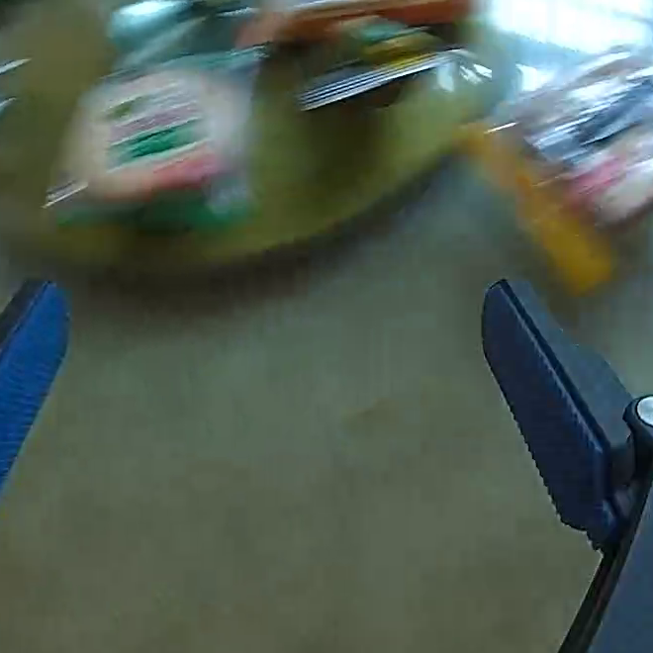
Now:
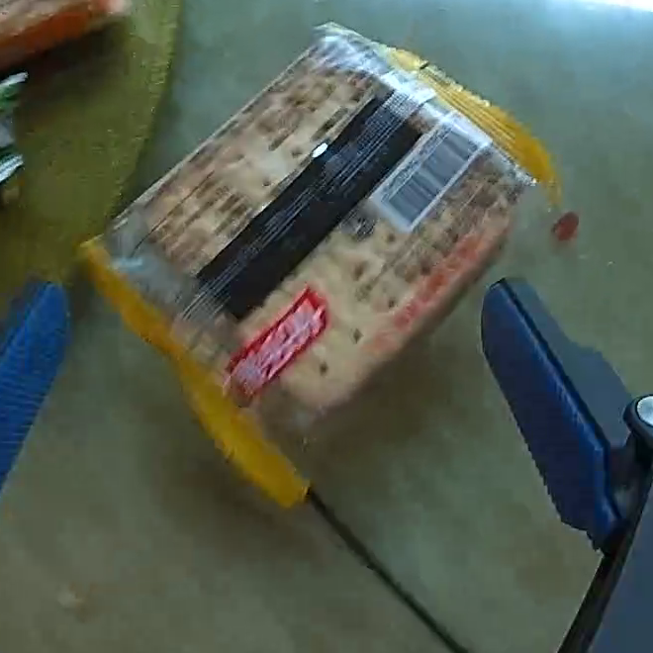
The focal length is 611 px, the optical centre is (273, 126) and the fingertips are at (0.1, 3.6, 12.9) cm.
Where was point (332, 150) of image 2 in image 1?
[642, 90]
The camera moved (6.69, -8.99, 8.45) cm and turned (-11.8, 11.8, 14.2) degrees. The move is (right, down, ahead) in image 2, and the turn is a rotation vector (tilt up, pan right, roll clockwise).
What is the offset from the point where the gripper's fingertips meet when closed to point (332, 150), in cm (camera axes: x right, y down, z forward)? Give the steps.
Match in image 1: (642, 90)
Lens distortion: too large to triangulate
Estimated depth ≈ 13.6 cm
Right of the camera = (x - centre x) · depth / focal length = (332 - 273) · 13.6 / 611 = 1.3 cm
Down from the camera = (y - centre y) · depth / focal length = (150 - 126) · 13.6 / 611 = 0.5 cm
From the fingertips = (right, down, depth) - fingertips = (1.3, 0.5, 13.6) - (0.1, 3.6, 12.9) = (1.2, -3.1, 0.7) cm
Would closing now pinch that exact spot? no
